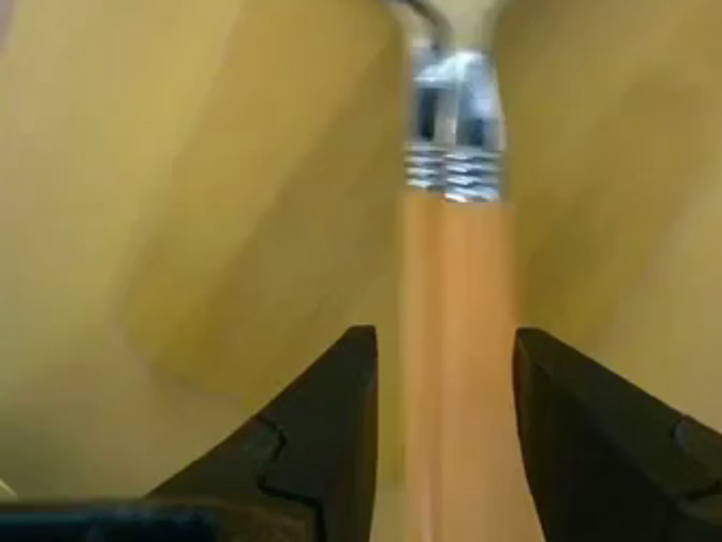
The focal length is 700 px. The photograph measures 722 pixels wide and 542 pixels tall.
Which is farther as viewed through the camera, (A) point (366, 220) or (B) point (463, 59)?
(A) point (366, 220)

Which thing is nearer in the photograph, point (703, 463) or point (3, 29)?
point (703, 463)

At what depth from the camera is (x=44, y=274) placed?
0.176 meters

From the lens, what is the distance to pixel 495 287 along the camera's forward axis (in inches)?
4.98

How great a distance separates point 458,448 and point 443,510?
0.039 ft

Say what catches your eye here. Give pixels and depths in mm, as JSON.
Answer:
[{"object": "orange handle", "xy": [458, 377], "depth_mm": 127}, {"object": "orange-handled silver spoon", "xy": [456, 164], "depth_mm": 124}]

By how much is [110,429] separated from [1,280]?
48mm

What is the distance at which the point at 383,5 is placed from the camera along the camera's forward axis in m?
0.143

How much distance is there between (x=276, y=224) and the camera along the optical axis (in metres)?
0.165

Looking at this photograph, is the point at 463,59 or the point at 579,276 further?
the point at 579,276

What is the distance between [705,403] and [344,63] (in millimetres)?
122

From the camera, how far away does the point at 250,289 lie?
173 millimetres

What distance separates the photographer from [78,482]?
0.198 m

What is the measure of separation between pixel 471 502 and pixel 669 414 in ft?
0.200

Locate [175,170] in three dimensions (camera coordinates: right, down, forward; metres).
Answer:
(-0.043, -0.023, 0.162)

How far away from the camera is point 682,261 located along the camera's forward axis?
15.9 centimetres

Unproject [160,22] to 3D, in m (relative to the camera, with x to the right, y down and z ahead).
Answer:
(-0.043, -0.054, 0.149)

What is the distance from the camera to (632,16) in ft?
0.456
